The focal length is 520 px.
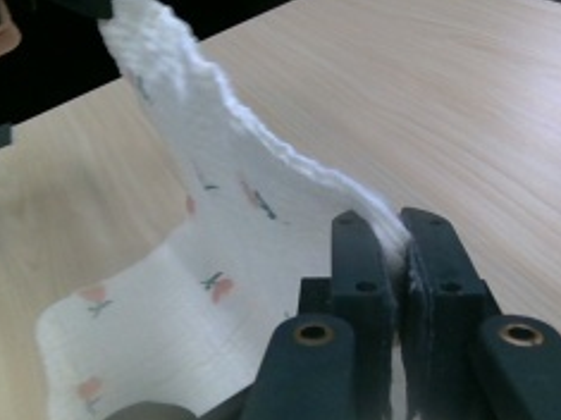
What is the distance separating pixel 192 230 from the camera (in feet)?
1.25

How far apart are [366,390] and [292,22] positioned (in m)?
0.58

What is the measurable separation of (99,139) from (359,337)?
0.48m

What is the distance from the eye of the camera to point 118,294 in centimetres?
35.4

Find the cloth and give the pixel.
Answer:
[232, 189]

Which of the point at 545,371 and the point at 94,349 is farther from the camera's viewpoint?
the point at 94,349

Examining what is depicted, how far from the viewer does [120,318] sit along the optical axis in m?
0.34

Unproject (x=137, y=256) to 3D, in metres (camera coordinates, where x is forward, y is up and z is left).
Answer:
(0.377, -0.033, 0.099)

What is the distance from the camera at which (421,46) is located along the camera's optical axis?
0.49m

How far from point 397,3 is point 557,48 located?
202 millimetres

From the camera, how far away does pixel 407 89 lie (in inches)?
17.52

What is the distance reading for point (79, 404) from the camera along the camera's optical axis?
299mm

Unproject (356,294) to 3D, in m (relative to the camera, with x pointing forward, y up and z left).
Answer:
(0.076, -0.013, -0.012)

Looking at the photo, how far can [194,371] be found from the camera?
0.965 ft

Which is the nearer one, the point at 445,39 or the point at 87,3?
the point at 87,3

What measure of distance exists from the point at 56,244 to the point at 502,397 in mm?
403

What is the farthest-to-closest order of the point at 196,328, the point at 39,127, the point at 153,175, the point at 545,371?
the point at 39,127 → the point at 153,175 → the point at 196,328 → the point at 545,371

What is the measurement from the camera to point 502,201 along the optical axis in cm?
32.2
